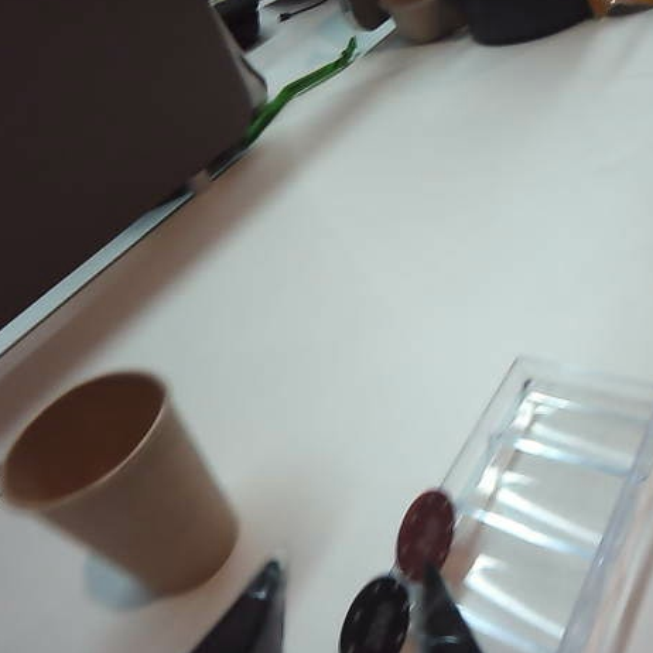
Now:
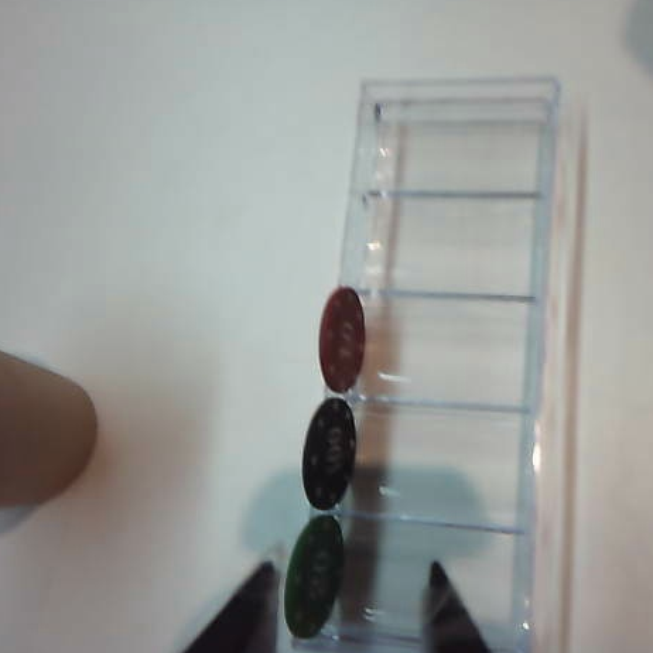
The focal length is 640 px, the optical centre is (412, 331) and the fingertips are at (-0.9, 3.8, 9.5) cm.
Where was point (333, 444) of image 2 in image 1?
[379, 624]
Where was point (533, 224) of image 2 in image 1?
[619, 499]
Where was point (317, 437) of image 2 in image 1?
[368, 599]
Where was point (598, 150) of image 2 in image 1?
out of view
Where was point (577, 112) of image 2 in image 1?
out of view
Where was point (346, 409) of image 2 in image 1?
[405, 599]
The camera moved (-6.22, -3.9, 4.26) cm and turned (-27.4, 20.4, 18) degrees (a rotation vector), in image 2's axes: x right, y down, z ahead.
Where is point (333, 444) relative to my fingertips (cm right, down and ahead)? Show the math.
Match in image 1: (379, 624)
Lens distortion: small
Without the rotation = (379, 624) rotated by (27.4, -20.4, -18) degrees = (196, 341)
Shift in x = 196 − 333 = -137 px
Pixels from centre = 196 − 412 = -216 px
Depth = (focal length × move right − pixels from centre × move ahead) / shift = (640 × (-6.22) − (-216) × 4.26) / (-137) = (-3980.8 − (-920.16)) / (-137) = -3060.64 / (-137) = 22.3 cm
Right of the camera = (x − centre x) × depth / focal length = (333 − 412) × 22.3 / 640 = -2.8 cm
Down from the camera = (y − centre y) × depth / focal length = (444 − 331) × 22.3 / 640 = 3.9 cm
Offset = (right, down, depth) − fingertips = (-2.8, 3.9, 22.3) − (-0.9, 3.8, 9.5) = (-1.9, 0.1, 12.8) cm
Between the fingers? no
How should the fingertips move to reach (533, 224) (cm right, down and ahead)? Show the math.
Match in image 1: (619, 499)
Lens distortion: small
Without the rotation = (619, 499) rotated by (27.4, -20.4, -18) degrees = (376, 154)
Shift in x = 376 − 533 = -157 px
Pixels from centre = 376 − 412 = -36 px
Depth = (focal length × move right − pixels from centre × move ahead) / shift = (640 × (-6.22) − (-36) × 4.26) / (-157) = (-3980.8 − (-153.36)) / (-157) = -3827.44 / (-157) = 24.4 cm
Right of the camera = (x − centre x) × depth / focal length = (533 − 412) × 24.4 / 640 = 4.6 cm
Down from the camera = (y − centre y) × depth / focal length = (224 − 331) × 24.4 / 640 = -4.1 cm
Offset = (right, down, depth) − fingertips = (4.6, -4.1, 24.4) − (-0.9, 3.8, 9.5) = (5.5, -7.9, 14.9) cm
Between the fingers? no
